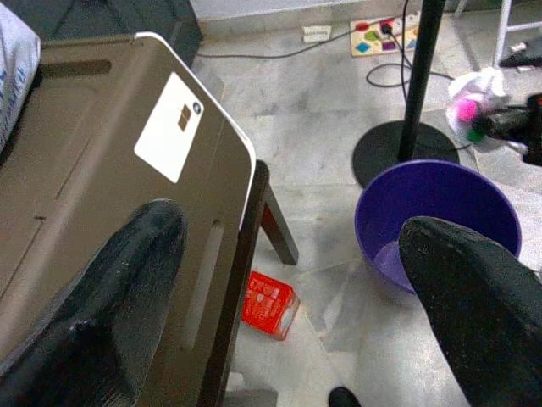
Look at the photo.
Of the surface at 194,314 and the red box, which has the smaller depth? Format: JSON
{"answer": "surface at 194,314"}
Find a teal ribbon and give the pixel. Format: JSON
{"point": null}
